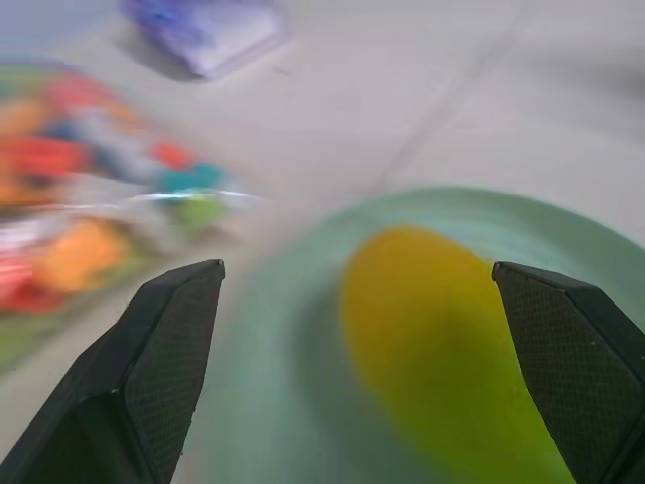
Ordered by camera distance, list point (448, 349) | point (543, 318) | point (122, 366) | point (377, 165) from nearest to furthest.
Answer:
point (122, 366) → point (543, 318) → point (448, 349) → point (377, 165)

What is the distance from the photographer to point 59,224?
0.17 meters

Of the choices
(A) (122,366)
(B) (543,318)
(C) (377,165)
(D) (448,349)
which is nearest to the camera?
(A) (122,366)

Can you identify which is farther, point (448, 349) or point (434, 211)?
point (434, 211)

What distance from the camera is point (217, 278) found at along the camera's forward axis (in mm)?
97

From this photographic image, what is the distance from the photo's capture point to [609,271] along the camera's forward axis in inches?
6.65

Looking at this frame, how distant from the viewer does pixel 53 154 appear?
188mm

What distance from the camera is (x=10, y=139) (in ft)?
0.62

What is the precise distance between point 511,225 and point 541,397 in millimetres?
124

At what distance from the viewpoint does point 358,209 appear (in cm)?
19.8

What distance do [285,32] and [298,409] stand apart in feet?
1.14

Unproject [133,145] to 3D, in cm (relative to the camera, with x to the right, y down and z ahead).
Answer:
(-9.5, -4.9, 19.9)

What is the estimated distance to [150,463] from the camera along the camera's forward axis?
0.06m

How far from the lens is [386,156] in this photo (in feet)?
0.79

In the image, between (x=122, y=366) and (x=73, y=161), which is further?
(x=73, y=161)

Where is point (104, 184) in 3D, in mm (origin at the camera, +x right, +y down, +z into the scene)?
(-103, -28, 186)

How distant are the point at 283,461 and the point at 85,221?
13.4cm

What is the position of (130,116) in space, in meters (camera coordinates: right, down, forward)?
(-0.116, -0.076, 0.237)

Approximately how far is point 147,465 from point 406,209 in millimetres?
162

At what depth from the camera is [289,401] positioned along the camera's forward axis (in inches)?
5.97

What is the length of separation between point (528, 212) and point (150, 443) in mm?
184

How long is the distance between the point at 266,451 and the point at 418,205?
0.13m

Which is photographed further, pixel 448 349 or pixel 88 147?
pixel 88 147
